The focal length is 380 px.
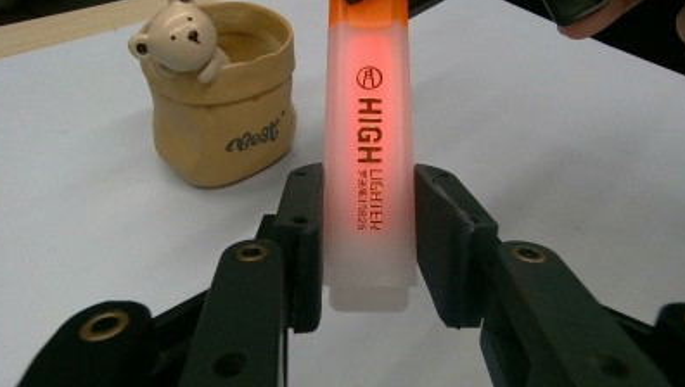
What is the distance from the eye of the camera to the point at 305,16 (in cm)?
37.3

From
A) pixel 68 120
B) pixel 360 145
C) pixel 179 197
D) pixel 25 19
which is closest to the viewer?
pixel 360 145

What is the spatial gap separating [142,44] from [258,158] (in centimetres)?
8.4

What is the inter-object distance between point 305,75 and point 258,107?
0.412 feet

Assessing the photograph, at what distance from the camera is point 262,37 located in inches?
8.69

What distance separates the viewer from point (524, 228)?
0.747 ft

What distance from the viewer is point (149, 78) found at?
18.1cm

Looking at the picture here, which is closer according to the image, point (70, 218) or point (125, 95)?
point (70, 218)

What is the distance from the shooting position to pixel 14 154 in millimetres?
225

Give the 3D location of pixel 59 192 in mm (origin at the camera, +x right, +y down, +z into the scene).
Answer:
(-160, -1, 210)

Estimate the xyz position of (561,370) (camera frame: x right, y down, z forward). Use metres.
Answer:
(0.029, 0.023, 0.049)

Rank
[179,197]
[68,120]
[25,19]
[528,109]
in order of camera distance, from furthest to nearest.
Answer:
1. [25,19]
2. [528,109]
3. [68,120]
4. [179,197]

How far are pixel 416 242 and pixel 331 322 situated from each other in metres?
0.099

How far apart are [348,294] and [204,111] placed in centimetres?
12.9

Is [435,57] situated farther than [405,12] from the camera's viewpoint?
Yes

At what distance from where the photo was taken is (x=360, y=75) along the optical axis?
9.5 centimetres

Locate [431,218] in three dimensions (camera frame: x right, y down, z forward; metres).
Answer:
(0.021, 0.006, 0.088)

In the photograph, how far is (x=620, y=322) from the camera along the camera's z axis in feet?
0.211

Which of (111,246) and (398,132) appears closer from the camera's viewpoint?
(398,132)

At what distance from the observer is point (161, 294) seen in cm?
17.8

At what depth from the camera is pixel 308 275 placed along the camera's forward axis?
0.077 metres

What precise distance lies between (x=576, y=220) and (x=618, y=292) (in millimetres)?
49

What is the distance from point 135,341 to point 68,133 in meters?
0.242
